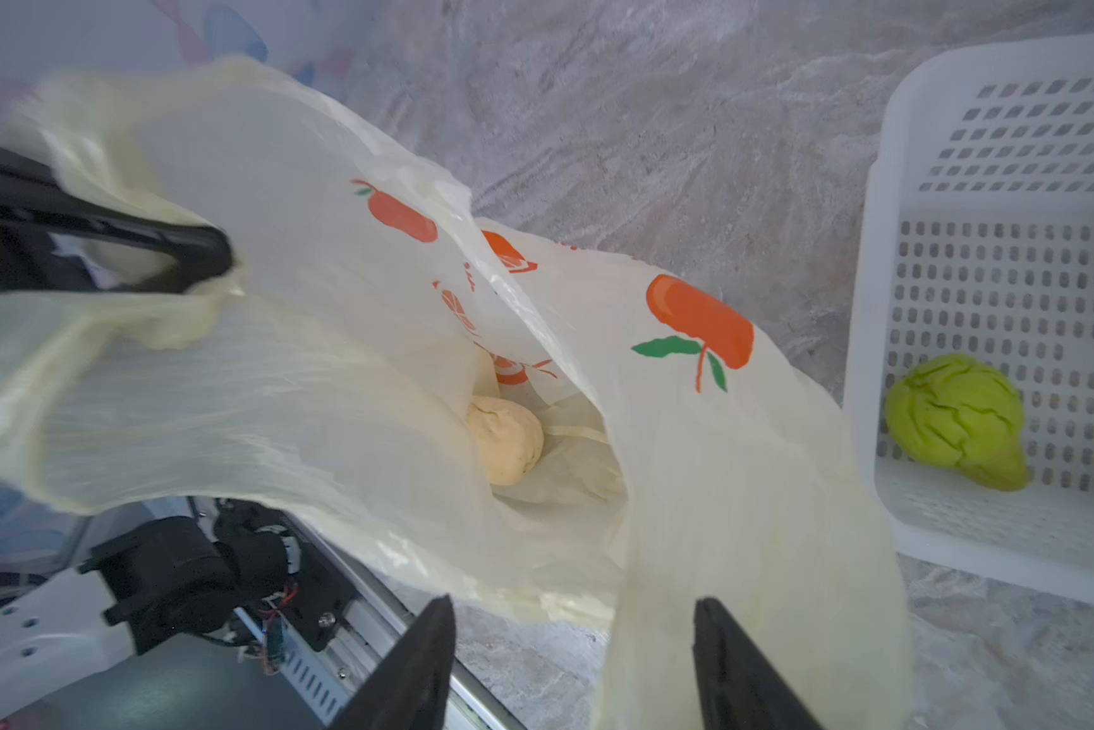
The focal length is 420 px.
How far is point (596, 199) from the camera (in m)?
0.405
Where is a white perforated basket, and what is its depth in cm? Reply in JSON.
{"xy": [1046, 156], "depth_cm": 27.4}
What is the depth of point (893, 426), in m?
0.290
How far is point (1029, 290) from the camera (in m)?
0.305
